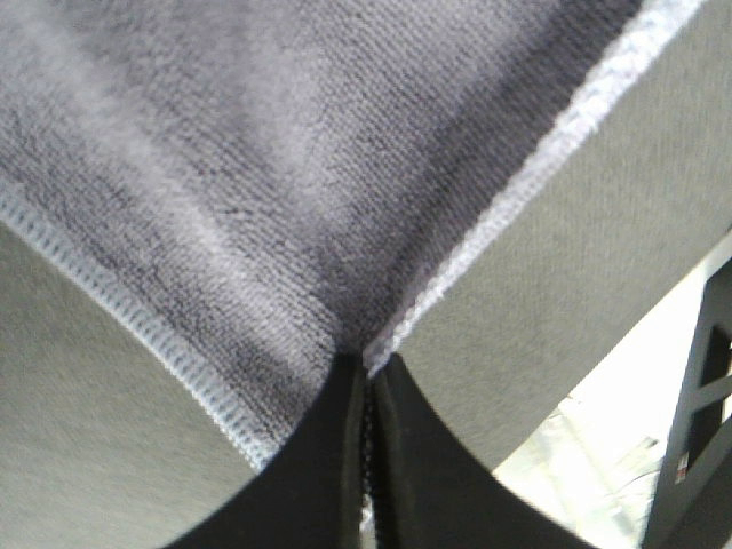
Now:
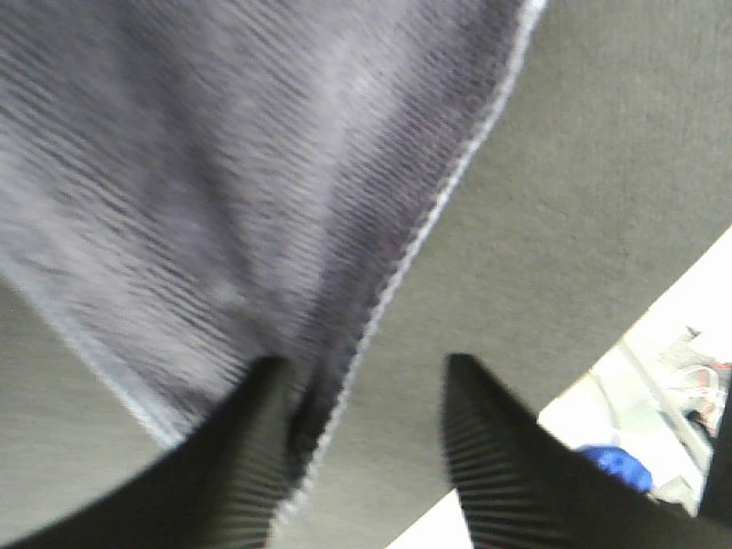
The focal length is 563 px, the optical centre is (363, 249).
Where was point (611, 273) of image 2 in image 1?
[532, 359]
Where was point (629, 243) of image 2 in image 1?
[545, 334]
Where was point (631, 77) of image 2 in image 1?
[540, 206]
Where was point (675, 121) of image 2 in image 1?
[575, 241]
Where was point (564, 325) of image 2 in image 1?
[494, 402]
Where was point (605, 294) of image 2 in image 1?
[528, 377]
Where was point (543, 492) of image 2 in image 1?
on the gripper
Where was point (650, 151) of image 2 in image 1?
[557, 262]
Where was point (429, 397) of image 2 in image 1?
hidden
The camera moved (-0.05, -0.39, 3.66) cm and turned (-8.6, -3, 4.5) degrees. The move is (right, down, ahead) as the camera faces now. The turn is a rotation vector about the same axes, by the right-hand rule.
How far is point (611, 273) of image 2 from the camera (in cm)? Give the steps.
Match in image 1: (532, 359)
Lens distortion: small
Corrected for the turn = (532, 359) rotated by (8.6, 3, -4.5) degrees = (567, 260)
Disparity in x = 567 - 611 = -44 px
Pixels from centre = 567 - 363 = 204 px
Depth = (focal length · move right - pixels from centre · move ahead) / disparity = (563 · (-0.05) - 204 · 3.66) / (-44) = (-28.15 - 746.64) / (-44) = -774.79 / (-44) = 17.6 cm
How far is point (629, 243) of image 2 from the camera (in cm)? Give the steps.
Match in image 1: (545, 334)
Lens distortion: small
Corrected for the turn = (545, 334) rotated by (8.6, 3, -4.5) degrees = (579, 234)
Disparity in x = 579 - 629 = -50 px
Pixels from centre = 579 - 363 = 216 px
Depth = (focal length · move right - pixels from centre · move ahead) / disparity = (563 · (-0.05) - 216 · 3.66) / (-50) = (-28.15 - 790.56) / (-50) = -818.71 / (-50) = 16.4 cm
